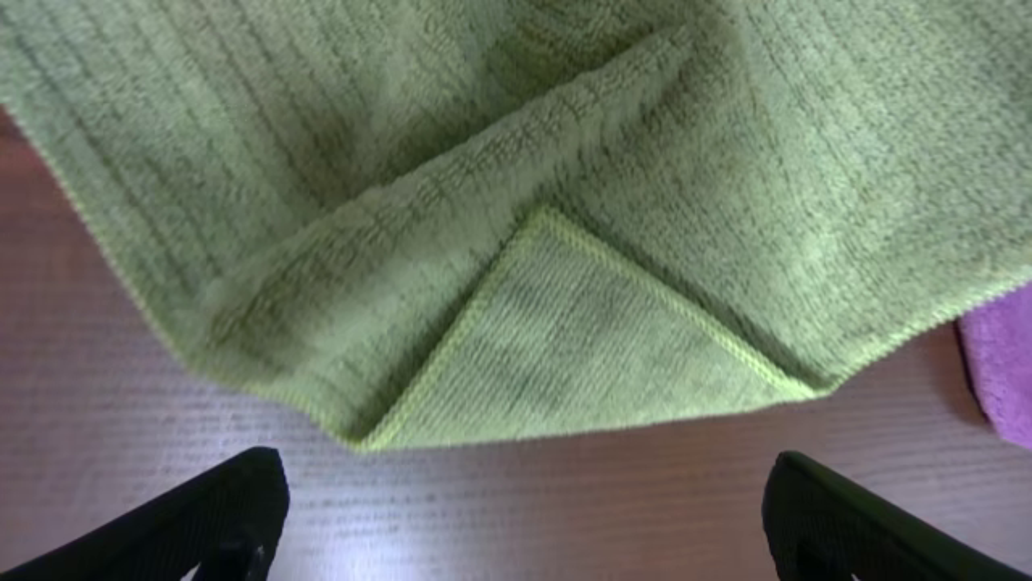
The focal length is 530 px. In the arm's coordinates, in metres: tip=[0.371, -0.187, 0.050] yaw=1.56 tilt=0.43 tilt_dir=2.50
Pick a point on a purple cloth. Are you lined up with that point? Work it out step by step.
Purple cloth: at (997, 323)
Going straight down, the gripper lands at: (471, 400)
Error right in the picture ≈ 0.188 m
Error up in the picture ≈ 0.015 m
Picture right, in the arm's axes = (cos(yaw), sin(yaw)) = (cos(1.56), sin(1.56)) = (0.011, 1.000)
Picture up, in the arm's axes = (-sin(yaw), cos(yaw)) = (-1.000, 0.011)
Move = error right · picture right + error up · picture up = 0.188 · (0.011, 1.000) + 0.015 · (-1.000, 0.011) = (-0.013, 0.188) m
New position = tip + move = (0.371, -0.187) + (-0.013, 0.188) = (0.358, 0.001) m
Distance to move = √((-0.013)² + 0.188²) = 0.188 m
Lined up (within 0.02 m)? 0.188 ≥ 0.02, so no
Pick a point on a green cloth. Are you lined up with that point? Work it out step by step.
Green cloth: at (478, 220)
Going straight down, the gripper lands at: (471, 400)
Error right in the picture ≈ 0.000 m
Error up in the picture ≈ 0.047 m
Picture right, in the arm's axes = (cos(yaw), sin(yaw)) = (cos(1.56), sin(1.56)) = (0.011, 1.000)
Picture up, in the arm's axes = (-sin(yaw), cos(yaw)) = (-1.000, 0.011)
Move = error right · picture right + error up · picture up = 0.000 · (0.011, 1.000) + 0.047 · (-1.000, 0.011) = (-0.047, 0.001) m
New position = tip + move = (0.371, -0.187) + (-0.047, 0.001) = (0.324, -0.186) m
Distance to move = √((-0.047)² + 0.001²) = 0.047 m
Lined up (within 0.02 m)? 0.047 ≥ 0.02, so no
